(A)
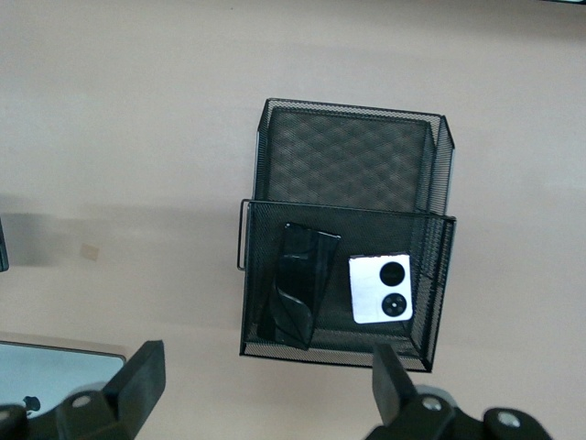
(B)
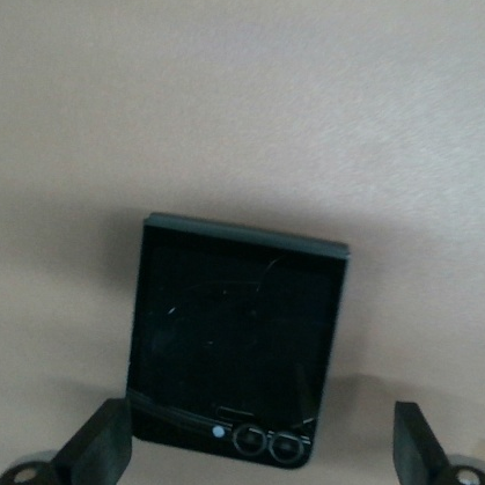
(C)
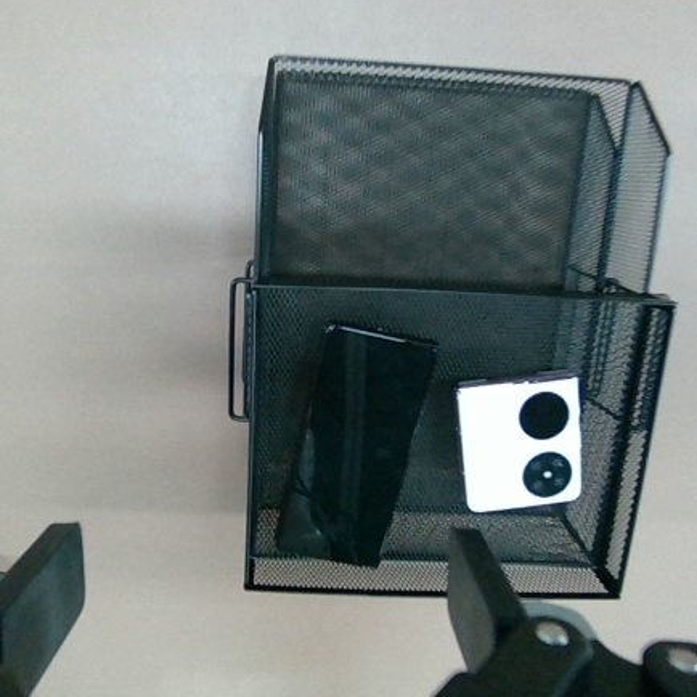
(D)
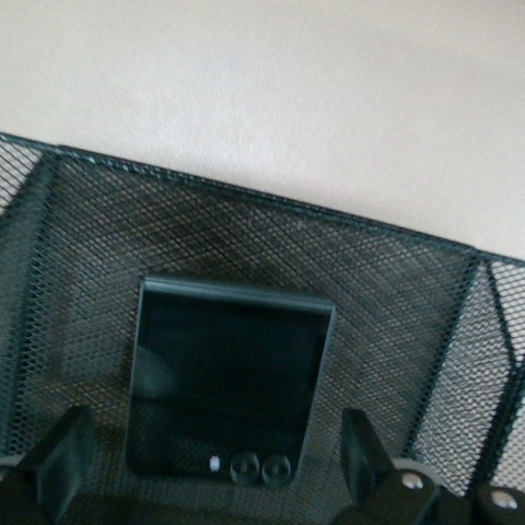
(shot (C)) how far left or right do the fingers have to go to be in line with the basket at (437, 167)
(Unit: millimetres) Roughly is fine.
Best guess: 112 mm right.
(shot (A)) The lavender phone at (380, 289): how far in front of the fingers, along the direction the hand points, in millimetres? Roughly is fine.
Close to 273 mm.
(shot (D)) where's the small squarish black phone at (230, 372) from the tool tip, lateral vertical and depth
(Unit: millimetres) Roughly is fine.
Go 3 mm right, 14 mm up and 12 mm forward.
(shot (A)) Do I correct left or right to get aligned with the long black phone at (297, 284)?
From what I can see, right.
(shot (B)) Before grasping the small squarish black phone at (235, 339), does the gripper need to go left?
yes
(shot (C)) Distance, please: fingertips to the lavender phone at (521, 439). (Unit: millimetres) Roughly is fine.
The lavender phone at (521, 439) is 264 mm away.
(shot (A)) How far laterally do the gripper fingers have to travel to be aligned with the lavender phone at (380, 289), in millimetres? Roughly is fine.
About 120 mm right, I think.
